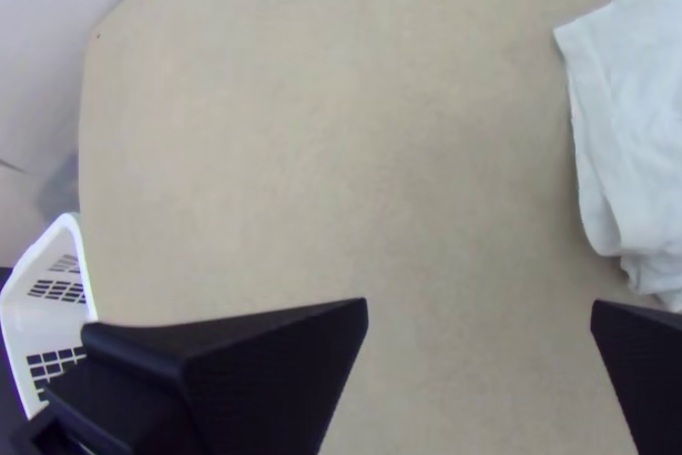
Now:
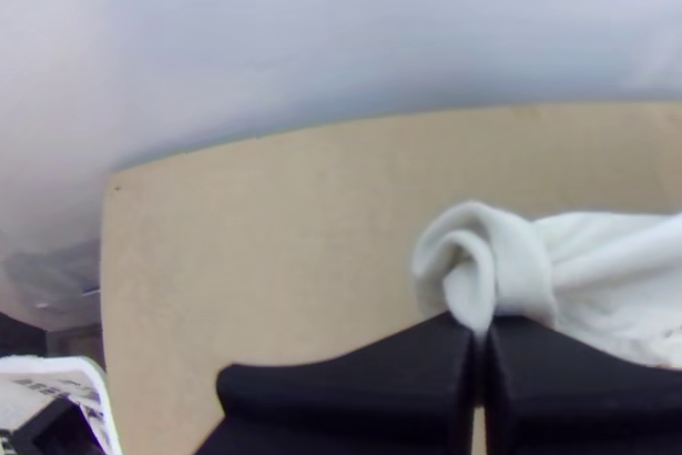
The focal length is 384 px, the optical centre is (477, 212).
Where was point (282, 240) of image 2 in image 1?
out of view
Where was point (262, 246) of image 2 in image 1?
[222, 3]
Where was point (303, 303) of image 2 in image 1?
[261, 36]
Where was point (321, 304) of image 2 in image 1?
[281, 29]
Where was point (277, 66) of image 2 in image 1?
out of view
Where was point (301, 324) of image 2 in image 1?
[257, 59]
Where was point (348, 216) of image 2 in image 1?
out of view
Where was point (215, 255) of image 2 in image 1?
[176, 34]
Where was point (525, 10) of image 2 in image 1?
out of view
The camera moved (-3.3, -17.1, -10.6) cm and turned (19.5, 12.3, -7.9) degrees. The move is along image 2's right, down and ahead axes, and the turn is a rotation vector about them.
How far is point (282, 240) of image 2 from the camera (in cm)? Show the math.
In image 1: out of view, so can't triangulate
Depth by eye ≈ 36.5 cm
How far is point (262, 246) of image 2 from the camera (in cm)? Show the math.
In image 1: (222, 3)
Lens distortion: too large to triangulate
Depth by eye ≈ 35.6 cm
